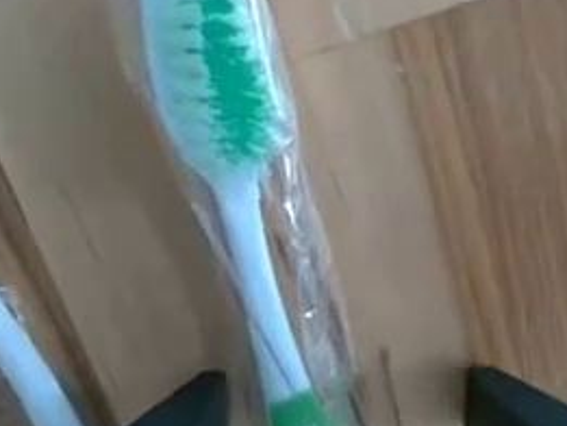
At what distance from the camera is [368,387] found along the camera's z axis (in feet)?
0.343

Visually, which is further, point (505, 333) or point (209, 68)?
point (505, 333)

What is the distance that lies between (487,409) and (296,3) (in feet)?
0.195

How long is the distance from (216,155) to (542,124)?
0.046m

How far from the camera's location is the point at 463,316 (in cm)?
10.4

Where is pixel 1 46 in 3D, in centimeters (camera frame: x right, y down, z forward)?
(-3.6, -2.1, 9.1)

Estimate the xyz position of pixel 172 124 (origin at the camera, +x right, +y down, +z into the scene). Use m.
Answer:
(-0.014, -0.011, 0.089)

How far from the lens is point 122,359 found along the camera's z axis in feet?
0.332

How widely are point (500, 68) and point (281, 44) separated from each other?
3.0cm

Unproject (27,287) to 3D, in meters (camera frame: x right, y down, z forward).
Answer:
(-0.036, 0.011, 0.098)

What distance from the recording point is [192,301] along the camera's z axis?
10.0 cm

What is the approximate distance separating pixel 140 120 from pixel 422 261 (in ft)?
0.144

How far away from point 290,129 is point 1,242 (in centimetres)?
4.2

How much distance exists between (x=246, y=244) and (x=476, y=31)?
0.138 ft

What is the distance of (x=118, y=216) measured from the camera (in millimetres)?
97

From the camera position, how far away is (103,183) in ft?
0.314

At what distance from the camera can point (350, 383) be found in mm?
104

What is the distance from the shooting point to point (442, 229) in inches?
3.98

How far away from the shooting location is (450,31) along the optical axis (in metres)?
0.096
